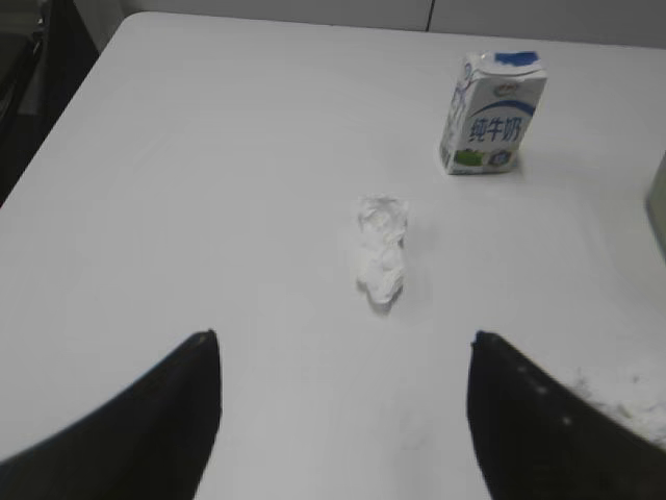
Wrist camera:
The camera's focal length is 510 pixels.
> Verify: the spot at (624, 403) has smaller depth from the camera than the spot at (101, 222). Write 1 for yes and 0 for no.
1
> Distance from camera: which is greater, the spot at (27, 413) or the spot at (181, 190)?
The spot at (181, 190)
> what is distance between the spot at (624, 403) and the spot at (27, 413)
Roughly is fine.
384 mm
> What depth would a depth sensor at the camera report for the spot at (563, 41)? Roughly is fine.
654 mm
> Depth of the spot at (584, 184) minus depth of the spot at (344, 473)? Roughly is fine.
172 mm
